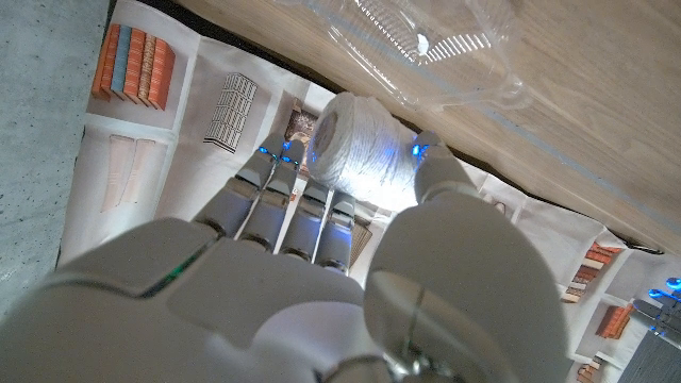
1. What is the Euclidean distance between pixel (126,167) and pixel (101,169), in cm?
In the real scene, pixel (126,167) and pixel (101,169) are separated by 3.2 cm, point to point.
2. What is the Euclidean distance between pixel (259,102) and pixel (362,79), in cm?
In the real scene, pixel (259,102) and pixel (362,79) are separated by 20.2 cm, point to point.
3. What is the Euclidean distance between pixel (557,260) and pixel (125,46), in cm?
In the real scene, pixel (557,260) and pixel (125,46) are separated by 107.3 cm, point to point.
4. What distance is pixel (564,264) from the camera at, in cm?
Pixel (564,264) appears at a camera distance of 65.4 cm.
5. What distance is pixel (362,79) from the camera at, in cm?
From the viewpoint of this photo, pixel (362,79) is 40.5 cm away.
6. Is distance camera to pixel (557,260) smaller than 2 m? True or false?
true
